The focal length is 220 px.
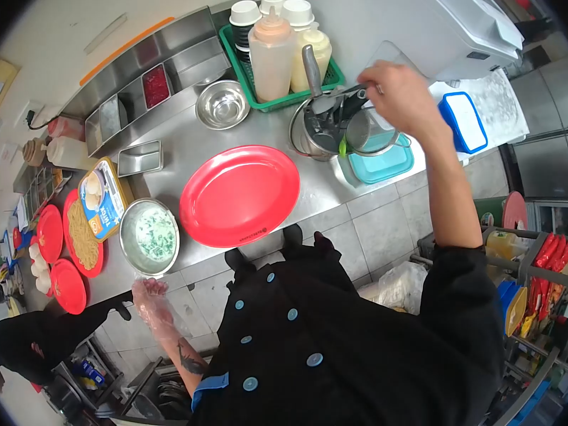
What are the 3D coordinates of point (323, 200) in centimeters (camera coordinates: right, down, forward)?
(9.4, -3.0, 51.1)

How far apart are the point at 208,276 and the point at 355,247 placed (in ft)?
3.297

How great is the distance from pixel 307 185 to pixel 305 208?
5.5 cm

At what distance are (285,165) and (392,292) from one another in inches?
38.20

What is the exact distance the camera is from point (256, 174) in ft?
1.585

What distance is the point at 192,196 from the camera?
47.8cm

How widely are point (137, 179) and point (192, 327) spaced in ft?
4.220

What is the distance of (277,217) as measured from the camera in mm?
491

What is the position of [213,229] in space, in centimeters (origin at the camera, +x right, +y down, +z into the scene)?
(-16.2, 3.7, 48.5)

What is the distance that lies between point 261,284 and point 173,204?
0.295 meters

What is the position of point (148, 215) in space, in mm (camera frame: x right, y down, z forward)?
(-340, 2, 471)

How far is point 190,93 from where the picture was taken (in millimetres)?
492

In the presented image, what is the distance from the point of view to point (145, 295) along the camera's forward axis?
37.7 centimetres

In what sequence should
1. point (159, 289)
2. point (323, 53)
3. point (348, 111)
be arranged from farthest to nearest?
point (159, 289) → point (348, 111) → point (323, 53)

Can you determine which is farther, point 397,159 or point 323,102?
point 397,159

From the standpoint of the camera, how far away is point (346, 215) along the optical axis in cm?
136.9

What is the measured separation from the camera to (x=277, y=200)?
1.605 ft

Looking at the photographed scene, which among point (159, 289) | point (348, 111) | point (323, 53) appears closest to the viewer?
point (323, 53)

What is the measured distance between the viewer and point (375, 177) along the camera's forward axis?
475mm

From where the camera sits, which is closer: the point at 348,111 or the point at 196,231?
the point at 348,111

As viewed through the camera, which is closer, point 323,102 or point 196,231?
point 323,102

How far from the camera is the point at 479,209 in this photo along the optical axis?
1231 mm

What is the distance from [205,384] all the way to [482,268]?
417 millimetres
